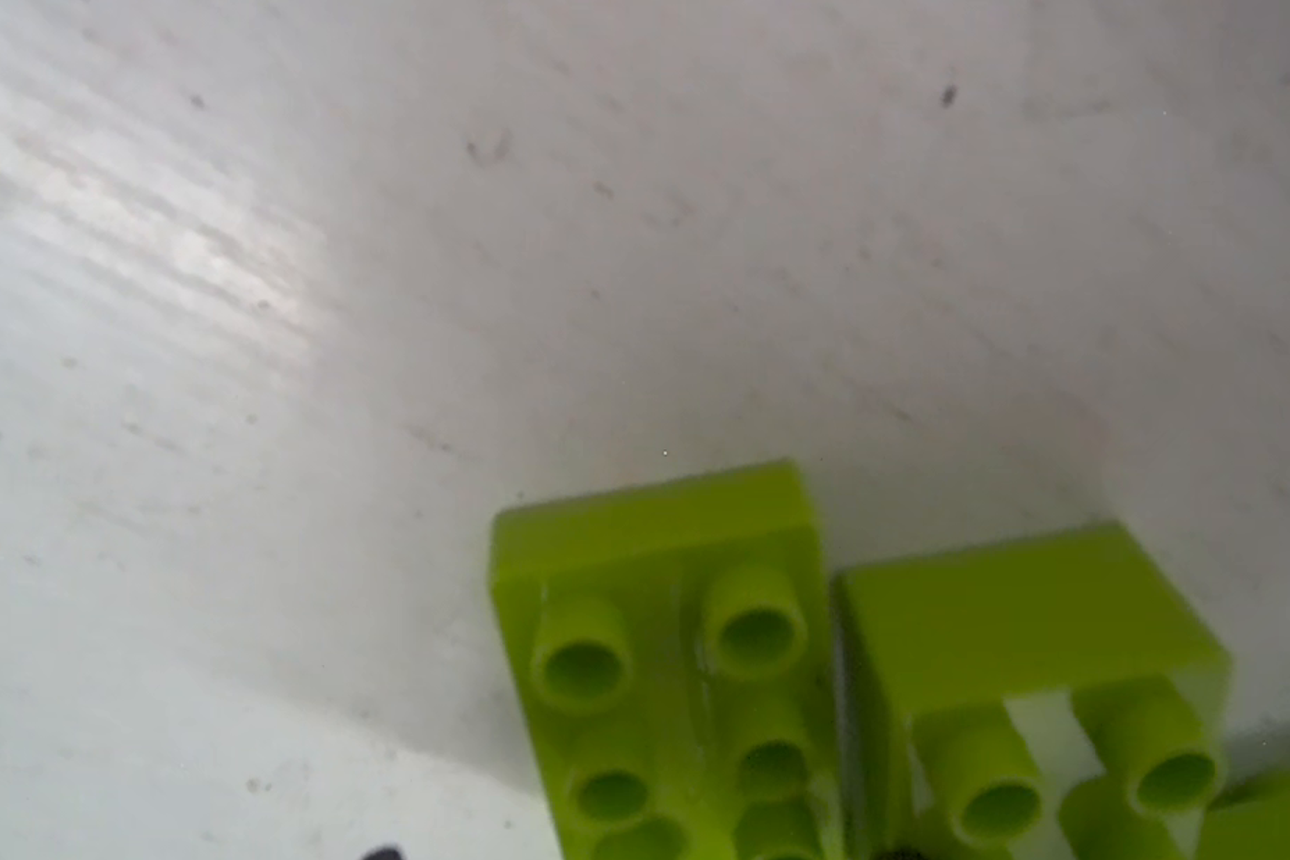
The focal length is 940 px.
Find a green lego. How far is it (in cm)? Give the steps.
Pixel: (653, 590)
Edges: (540, 773), (833, 721)
Apparent size = sqrt((833 - 540)^2 + (773 - 721)^2) = 298 px
Physical size: about 3.0 cm
Distance = focal length * physical size / apparent size = 940 * 3.0 / 298 = 9.5 cm
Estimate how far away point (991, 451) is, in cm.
9.8
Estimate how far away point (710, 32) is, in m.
0.077
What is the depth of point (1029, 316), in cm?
9.1
